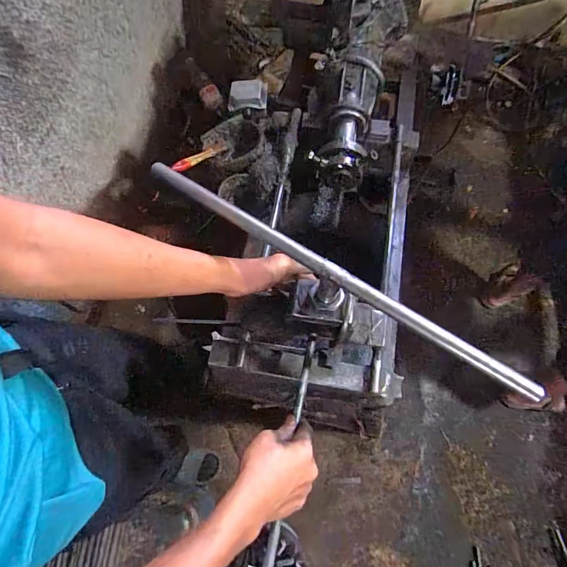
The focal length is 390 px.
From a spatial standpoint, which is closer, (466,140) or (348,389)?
(348,389)

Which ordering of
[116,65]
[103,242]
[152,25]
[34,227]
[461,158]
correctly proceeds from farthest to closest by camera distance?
[461,158]
[152,25]
[116,65]
[103,242]
[34,227]

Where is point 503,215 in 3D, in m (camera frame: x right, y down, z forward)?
(0.876, -0.271, 1.538)

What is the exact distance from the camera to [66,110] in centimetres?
108.1

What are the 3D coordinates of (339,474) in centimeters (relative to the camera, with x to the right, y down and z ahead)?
(16.9, 57.5, 116.5)

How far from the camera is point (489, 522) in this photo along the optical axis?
1.142 m

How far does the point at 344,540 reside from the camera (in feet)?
3.705

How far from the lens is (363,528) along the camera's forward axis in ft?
3.745

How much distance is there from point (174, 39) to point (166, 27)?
6.7 centimetres

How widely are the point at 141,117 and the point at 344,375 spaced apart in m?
1.288

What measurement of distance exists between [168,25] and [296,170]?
1.160 meters

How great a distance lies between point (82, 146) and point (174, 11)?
2.569 feet

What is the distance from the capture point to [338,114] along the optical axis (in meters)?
0.689

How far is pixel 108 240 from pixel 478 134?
1.757 meters

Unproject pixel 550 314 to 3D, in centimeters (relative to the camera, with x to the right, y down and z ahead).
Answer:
(90.3, 10.5, 130.4)

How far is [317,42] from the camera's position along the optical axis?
99.1cm

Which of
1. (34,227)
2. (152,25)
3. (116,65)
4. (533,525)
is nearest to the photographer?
(34,227)

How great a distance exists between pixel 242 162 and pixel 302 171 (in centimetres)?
13.2

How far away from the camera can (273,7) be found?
100.7 cm

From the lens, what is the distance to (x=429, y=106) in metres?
1.662

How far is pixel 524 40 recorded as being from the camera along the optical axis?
1657mm

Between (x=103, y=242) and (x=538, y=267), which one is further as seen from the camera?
(x=538, y=267)

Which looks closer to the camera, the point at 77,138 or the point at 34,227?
the point at 34,227
